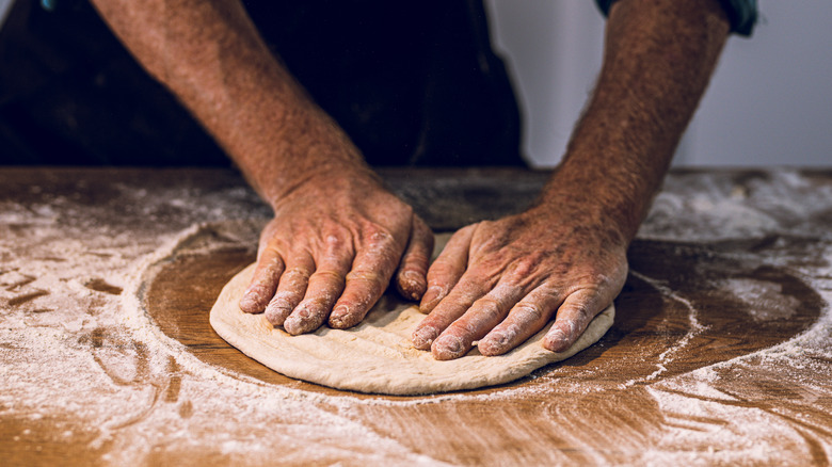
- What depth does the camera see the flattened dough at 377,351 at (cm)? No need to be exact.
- 61 cm.
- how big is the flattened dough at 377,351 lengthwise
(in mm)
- 260 mm.
